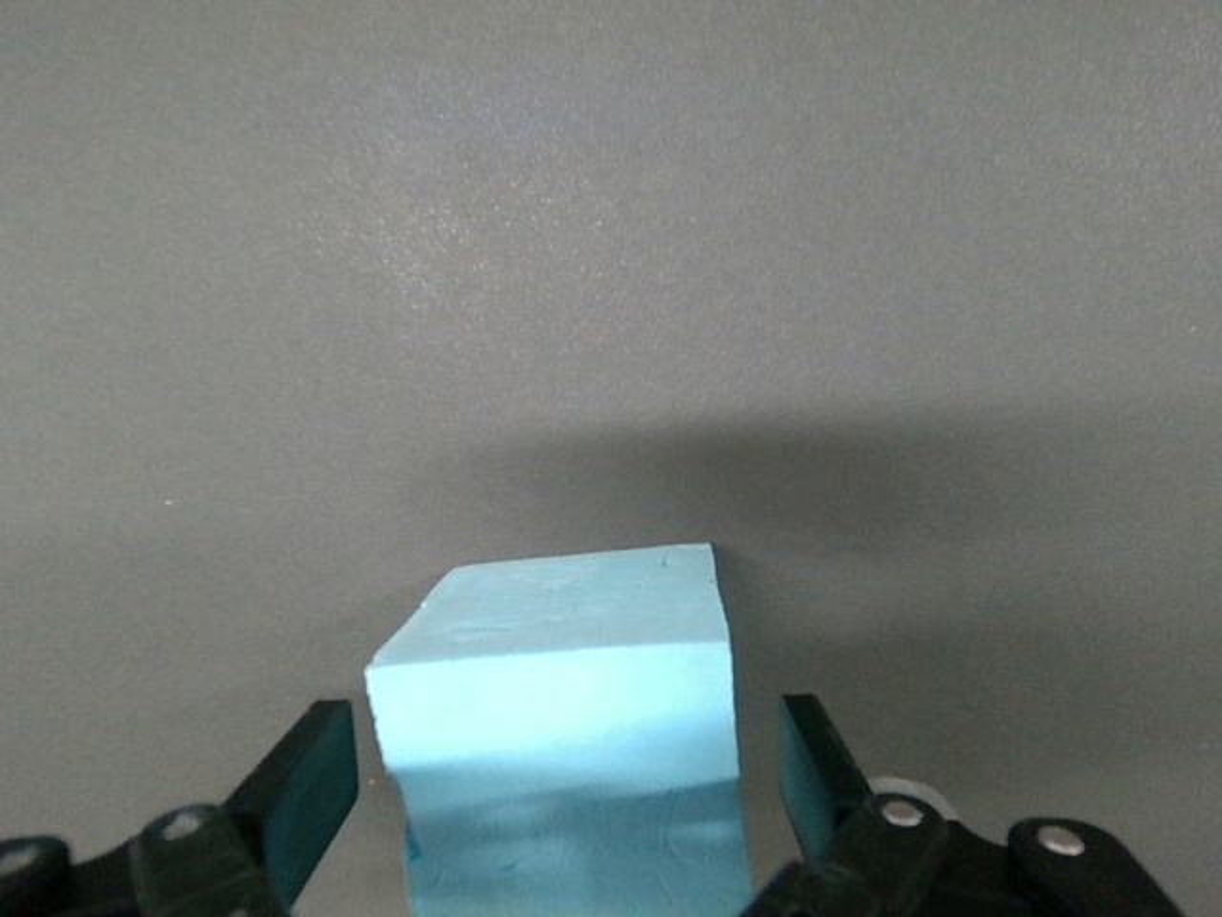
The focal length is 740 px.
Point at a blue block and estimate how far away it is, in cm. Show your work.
Pixel: (554, 692)
Opposite edges: (385, 758), (733, 727)
Apparent size = sqrt((733 - 385)^2 + (758 - 727)^2) = 349 px
Physical size: about 5.8 cm
Depth = focal length * physical size / apparent size = 740 * 5.8 / 349 = 12.3 cm
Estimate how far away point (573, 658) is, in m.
0.12
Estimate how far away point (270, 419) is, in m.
0.18
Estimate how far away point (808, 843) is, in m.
0.13
